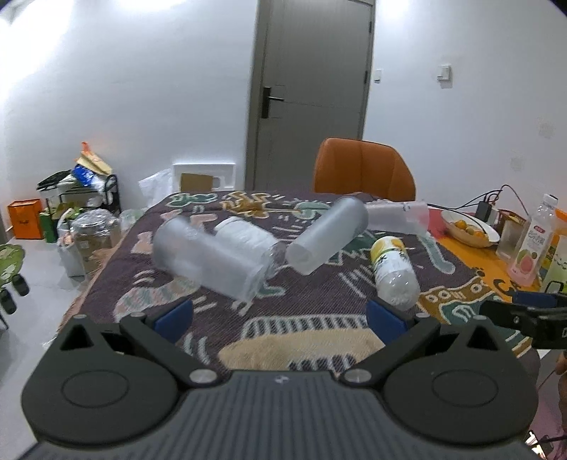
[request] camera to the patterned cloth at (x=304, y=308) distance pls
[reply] The patterned cloth at (x=304, y=308) sits about 33.5 centimetres away.
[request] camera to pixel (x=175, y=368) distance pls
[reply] Pixel (x=175, y=368) sits about 6.1 centimetres away.
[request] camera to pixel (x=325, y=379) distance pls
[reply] Pixel (x=325, y=379) sits about 5.8 centimetres away.
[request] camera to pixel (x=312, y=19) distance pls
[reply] Pixel (x=312, y=19) sits about 138.6 centimetres away.
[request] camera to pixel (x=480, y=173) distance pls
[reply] Pixel (x=480, y=173) sits about 85.0 centimetres away.
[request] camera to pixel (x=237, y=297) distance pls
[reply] Pixel (x=237, y=297) sits about 32.6 centimetres away.
